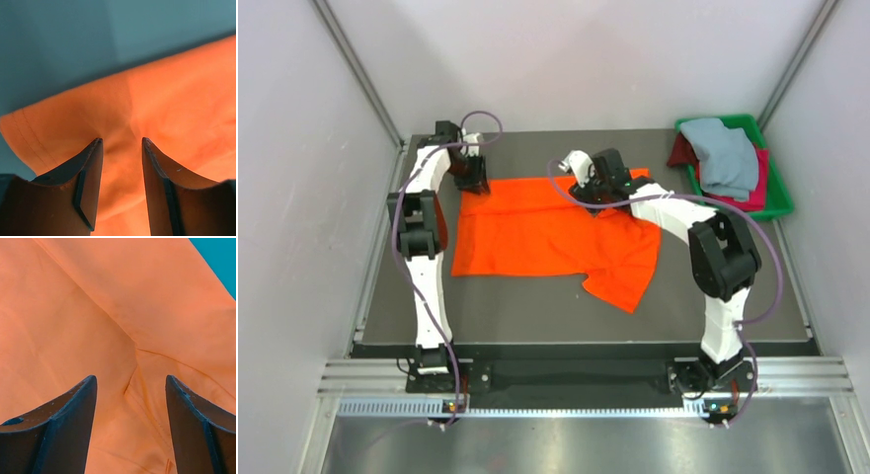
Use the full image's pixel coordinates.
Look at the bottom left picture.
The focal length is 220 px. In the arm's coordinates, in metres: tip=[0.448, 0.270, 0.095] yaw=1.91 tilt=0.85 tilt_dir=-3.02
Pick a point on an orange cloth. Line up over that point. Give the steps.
Orange cloth: at (41, 315)
Spot straight below the gripper: (113, 368)
Error right in the picture ≈ -0.067 m
Error up in the picture ≈ 0.049 m
Picture right, in the arm's axes = (cos(yaw), sin(yaw)) = (cos(1.91), sin(1.91)) = (-0.333, 0.943)
Picture up, in the arm's axes = (-sin(yaw), cos(yaw)) = (-0.943, -0.333)
Move = error right × picture right + error up × picture up = -0.067 × (-0.333, 0.943) + 0.049 × (-0.943, -0.333) = (-0.024, -0.079) m
Goal = tip + move = (0.448, 0.270) + (-0.024, -0.079) = (0.424, 0.191) m
Distance to move = √((-0.024)² + (-0.079)²) = 0.083 m
Lined up already (within 0.02 m)? 0.083 ≥ 0.02, so no
